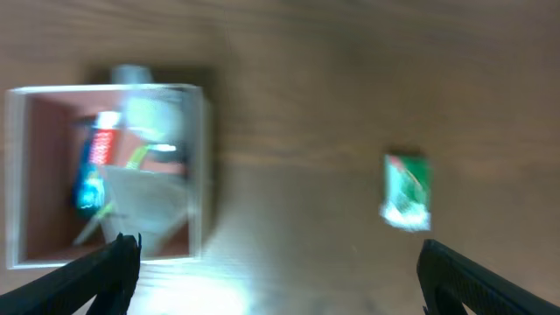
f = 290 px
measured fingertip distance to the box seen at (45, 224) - 0.37 m
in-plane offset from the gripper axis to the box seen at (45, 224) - left by 0.28 m and down by 0.14 m
